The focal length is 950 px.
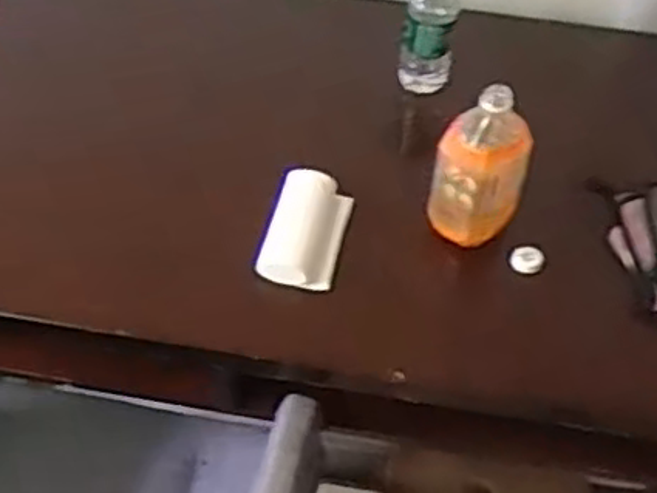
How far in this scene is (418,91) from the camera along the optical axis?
131.2 cm

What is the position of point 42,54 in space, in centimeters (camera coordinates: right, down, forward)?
(-43.4, -29.1, 143.4)

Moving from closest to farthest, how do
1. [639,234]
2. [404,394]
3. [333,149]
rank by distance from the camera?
[404,394] < [639,234] < [333,149]

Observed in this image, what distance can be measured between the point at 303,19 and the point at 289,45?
5.6 cm

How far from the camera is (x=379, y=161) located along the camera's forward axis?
51.22 inches

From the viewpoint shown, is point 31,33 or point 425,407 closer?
point 425,407

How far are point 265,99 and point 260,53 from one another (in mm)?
84

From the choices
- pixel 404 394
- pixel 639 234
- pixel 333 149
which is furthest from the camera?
pixel 333 149

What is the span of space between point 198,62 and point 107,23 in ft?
0.557

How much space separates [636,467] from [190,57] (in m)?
0.832

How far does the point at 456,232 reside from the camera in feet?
3.661

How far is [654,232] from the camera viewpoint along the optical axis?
1.166 metres

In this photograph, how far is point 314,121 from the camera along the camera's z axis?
133.4 centimetres

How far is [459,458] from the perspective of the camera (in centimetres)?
126.6

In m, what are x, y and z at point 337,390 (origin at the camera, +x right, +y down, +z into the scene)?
(0.010, 0.156, 1.040)

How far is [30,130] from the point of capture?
1.404 m

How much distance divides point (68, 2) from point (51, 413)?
0.663m

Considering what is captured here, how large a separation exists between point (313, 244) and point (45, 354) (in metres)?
0.336

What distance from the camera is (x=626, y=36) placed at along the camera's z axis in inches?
55.28

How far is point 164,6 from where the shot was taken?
1471mm

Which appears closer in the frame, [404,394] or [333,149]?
[404,394]

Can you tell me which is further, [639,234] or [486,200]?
[639,234]

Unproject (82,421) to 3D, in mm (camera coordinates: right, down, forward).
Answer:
(-340, 242, 1318)
